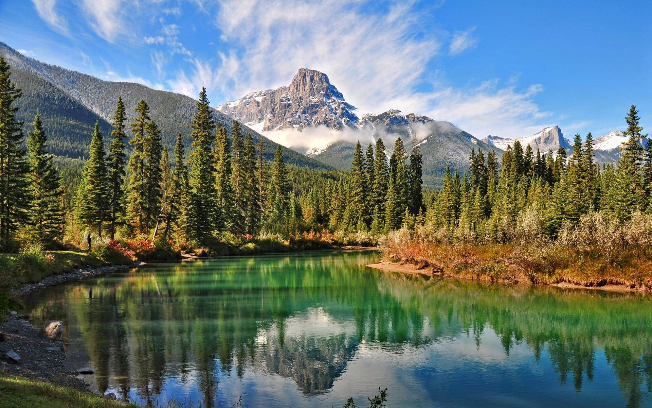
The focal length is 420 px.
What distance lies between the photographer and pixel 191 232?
58.3 metres

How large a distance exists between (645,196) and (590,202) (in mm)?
6489

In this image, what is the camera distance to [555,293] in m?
27.6

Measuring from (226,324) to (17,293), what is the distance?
1358 cm

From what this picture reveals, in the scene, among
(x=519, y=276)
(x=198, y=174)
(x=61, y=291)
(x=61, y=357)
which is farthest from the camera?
(x=198, y=174)

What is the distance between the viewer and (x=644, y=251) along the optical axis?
93.1ft

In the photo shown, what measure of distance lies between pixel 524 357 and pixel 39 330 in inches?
695

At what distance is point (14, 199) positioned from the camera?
3644 cm

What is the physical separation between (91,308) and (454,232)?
34502 millimetres

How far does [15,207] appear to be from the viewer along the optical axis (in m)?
38.4

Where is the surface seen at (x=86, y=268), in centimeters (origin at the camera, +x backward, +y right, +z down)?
(-3803, -2145, 577)

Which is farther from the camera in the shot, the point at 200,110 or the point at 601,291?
the point at 200,110

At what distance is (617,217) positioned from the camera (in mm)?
46844

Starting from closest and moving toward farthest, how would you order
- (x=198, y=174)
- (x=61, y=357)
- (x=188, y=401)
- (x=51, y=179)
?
(x=188, y=401)
(x=61, y=357)
(x=51, y=179)
(x=198, y=174)

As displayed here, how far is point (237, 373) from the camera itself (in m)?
12.8

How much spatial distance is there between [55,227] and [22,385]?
43.7 m

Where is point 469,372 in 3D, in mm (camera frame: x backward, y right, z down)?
(-13406, 4524, 5308)

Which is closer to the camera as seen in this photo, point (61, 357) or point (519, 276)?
point (61, 357)

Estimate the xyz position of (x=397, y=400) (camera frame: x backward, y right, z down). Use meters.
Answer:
(-11.09, 1.86, 5.12)

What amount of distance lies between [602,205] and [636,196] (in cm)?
631

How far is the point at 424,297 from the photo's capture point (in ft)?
88.9

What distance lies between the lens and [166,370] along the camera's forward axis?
41.9ft
